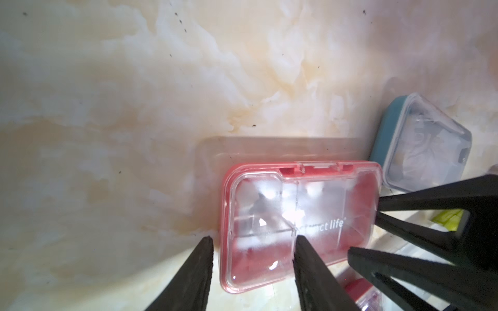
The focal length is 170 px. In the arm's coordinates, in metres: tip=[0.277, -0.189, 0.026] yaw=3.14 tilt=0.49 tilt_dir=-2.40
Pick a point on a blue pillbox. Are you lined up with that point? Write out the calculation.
Blue pillbox: at (420, 145)
Going straight down, the gripper lands at: (249, 249)
Error right in the image ≈ 0.176 m
Error up in the image ≈ 0.044 m
Image right, in the arm's axes = (cos(yaw), sin(yaw)) = (cos(3.14), sin(3.14)) = (-1.000, 0.002)
Image up, in the arm's axes = (-sin(yaw), cos(yaw)) = (-0.002, -1.000)
Move = error right × image right + error up × image up = 0.176 × (-1.000, 0.002) + 0.044 × (-0.002, -1.000) = (-0.176, -0.044) m
New position = tip + move = (0.277, -0.189) + (-0.176, -0.044) = (0.101, -0.233) m
Length of the move = √((-0.176)² + (-0.044)²) = 0.181 m
Lined up (within 0.02 m)? 0.181 ≥ 0.02, so no
